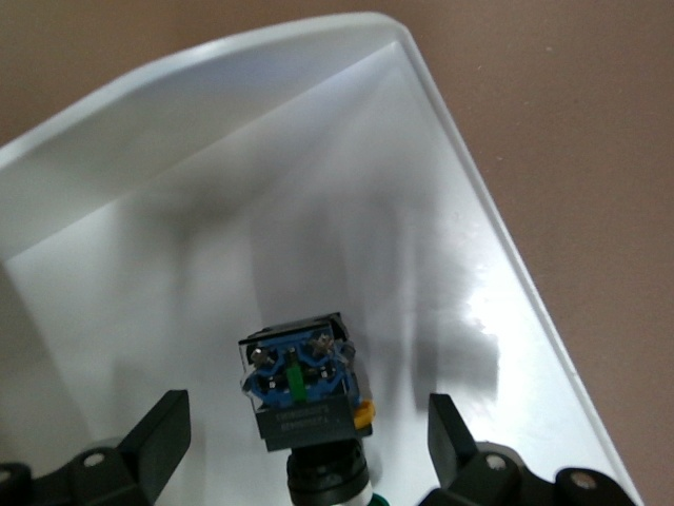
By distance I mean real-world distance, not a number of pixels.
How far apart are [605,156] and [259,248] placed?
0.617 ft

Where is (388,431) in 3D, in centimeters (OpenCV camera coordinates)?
(1.9, 6.9, 15.9)

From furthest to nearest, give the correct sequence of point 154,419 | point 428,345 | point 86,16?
point 86,16, point 428,345, point 154,419

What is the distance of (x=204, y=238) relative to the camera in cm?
16.5

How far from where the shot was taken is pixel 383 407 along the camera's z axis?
159 millimetres

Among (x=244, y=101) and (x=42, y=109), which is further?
(x=42, y=109)

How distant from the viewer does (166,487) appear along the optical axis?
171 mm

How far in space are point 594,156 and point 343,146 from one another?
0.484 ft

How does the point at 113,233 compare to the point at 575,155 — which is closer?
the point at 113,233

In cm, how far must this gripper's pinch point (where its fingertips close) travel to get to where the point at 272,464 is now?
3.1

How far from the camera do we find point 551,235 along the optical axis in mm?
221

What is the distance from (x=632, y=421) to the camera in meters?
0.220

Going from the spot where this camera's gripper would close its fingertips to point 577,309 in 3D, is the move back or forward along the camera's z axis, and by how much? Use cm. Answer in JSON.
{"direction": "forward", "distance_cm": 5.7}

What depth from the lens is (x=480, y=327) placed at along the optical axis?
0.153 metres

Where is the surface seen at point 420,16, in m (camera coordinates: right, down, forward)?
(0.045, -0.133, 0.226)

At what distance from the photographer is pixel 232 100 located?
135mm

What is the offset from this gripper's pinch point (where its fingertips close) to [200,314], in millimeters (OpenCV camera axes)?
(-46, -35, 3)

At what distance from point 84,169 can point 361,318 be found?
4.28 inches

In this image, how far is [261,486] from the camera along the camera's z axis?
0.546ft

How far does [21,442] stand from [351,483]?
15.1 cm

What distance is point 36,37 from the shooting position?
0.259m

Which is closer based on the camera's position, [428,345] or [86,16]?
[428,345]

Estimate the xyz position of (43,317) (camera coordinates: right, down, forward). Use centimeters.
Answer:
(-12.7, 2.7, 17.4)

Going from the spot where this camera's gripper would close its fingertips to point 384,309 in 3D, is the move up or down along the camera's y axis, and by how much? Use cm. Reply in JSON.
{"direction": "up", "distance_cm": 3.9}

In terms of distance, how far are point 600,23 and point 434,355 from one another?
198mm

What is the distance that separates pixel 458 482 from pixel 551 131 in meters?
0.192

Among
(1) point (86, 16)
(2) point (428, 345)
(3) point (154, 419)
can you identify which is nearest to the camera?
(3) point (154, 419)
